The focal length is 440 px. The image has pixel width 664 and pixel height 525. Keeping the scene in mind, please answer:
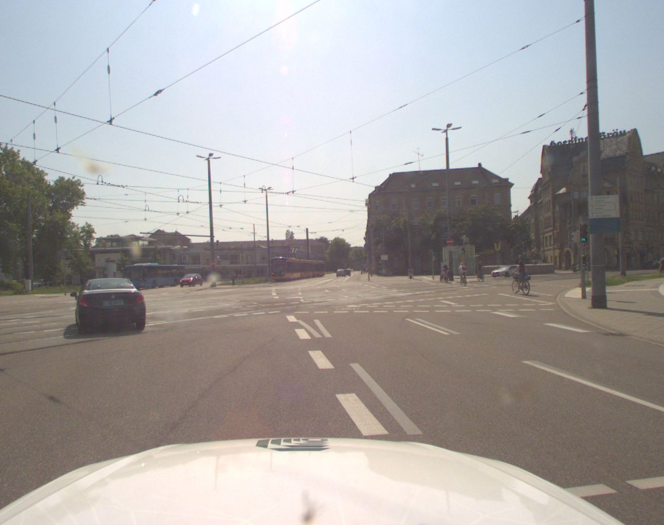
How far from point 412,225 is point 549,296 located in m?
58.3

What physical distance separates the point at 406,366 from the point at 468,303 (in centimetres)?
1206

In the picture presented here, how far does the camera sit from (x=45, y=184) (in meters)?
63.4

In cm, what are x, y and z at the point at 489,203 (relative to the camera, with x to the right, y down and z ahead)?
(2516, -956, 7551)

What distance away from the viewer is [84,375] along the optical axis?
6.30 meters

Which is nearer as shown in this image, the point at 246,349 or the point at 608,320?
the point at 246,349

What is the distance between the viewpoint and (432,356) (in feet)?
26.0

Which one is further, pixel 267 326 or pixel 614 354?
pixel 267 326

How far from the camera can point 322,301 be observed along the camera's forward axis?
19889 mm

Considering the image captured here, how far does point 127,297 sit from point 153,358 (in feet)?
12.3

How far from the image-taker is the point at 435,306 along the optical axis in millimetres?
17357

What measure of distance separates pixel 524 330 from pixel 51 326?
13.1m

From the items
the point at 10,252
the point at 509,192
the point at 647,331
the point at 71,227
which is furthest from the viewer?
the point at 509,192

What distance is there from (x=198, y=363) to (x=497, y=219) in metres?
72.4

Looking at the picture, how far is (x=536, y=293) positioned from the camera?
23.5 m

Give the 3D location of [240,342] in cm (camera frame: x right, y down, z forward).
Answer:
(-204, 171, 932)

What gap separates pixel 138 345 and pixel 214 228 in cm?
3845

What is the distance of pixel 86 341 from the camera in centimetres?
927

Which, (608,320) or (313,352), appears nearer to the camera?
(313,352)

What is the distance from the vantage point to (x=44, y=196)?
60475 mm

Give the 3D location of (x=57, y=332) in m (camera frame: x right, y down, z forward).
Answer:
(-7.25, 1.81, 10.78)

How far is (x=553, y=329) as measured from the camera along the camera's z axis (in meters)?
11.4

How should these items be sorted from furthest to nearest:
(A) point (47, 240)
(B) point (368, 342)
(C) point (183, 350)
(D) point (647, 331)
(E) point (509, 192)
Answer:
(E) point (509, 192), (A) point (47, 240), (D) point (647, 331), (B) point (368, 342), (C) point (183, 350)
